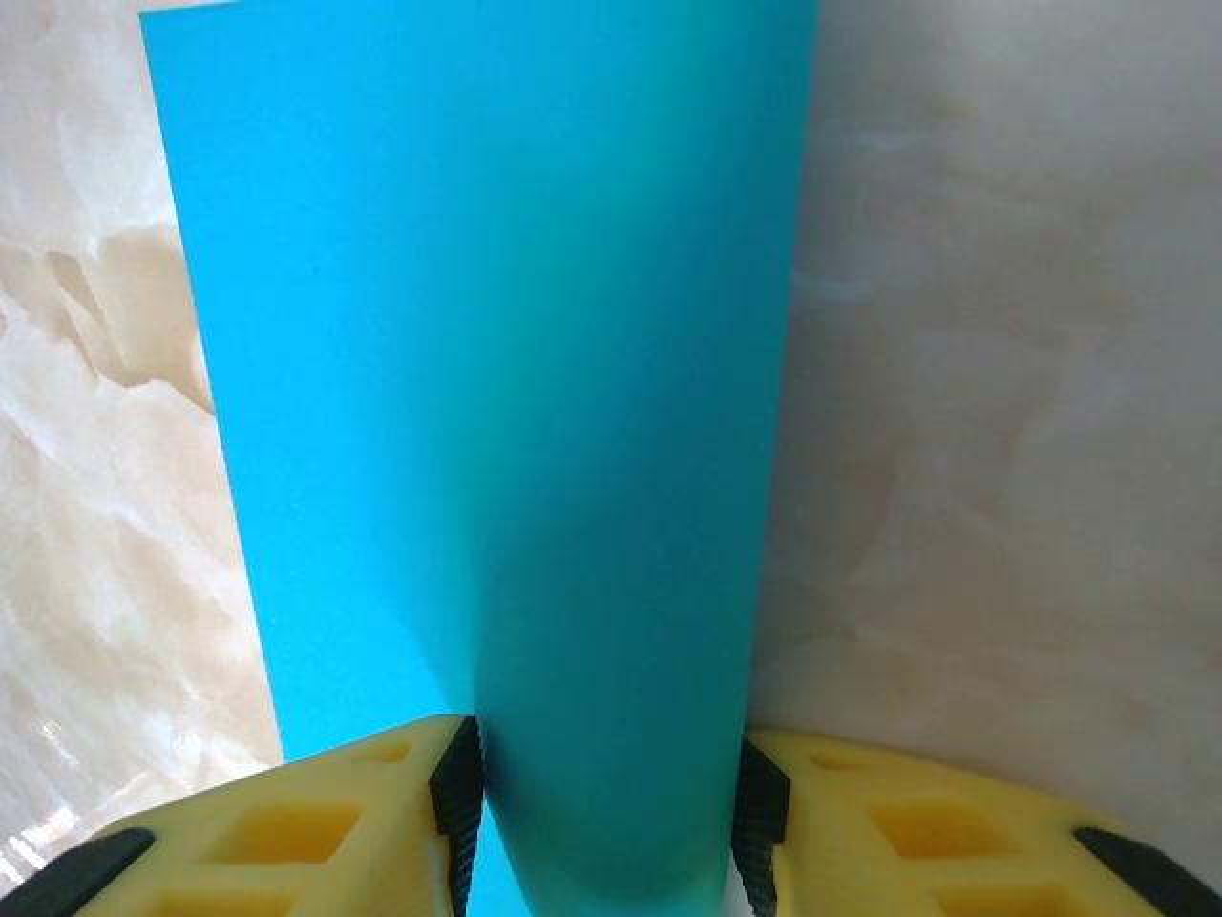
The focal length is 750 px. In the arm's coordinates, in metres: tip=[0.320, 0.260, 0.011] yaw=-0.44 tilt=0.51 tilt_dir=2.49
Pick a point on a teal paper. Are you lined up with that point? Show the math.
Teal paper: at (489, 230)
Spot straight below the gripper: (616, 750)
Gap right in the picture ≈ -0.014 m
Gap up in the picture ≈ 0.062 m
Picture right, in the arm's axes = (cos(yaw), sin(yaw)) = (cos(-0.44), sin(-0.44)) = (0.905, -0.426)
Picture up, in the arm's axes = (-sin(yaw), cos(yaw)) = (0.426, 0.905)
Move = gap right · picture right + gap up · picture up = -0.014 · (0.905, -0.426) + 0.062 · (0.426, 0.905) = (0.014, 0.062) m
New position = tip + move = (0.320, 0.260) + (0.014, 0.062) = (0.334, 0.322) m
Distance to move = √(0.014² + 0.062²) = 0.064 m
Lined up (within 0.02 m)? 0.064 ≥ 0.02, so no
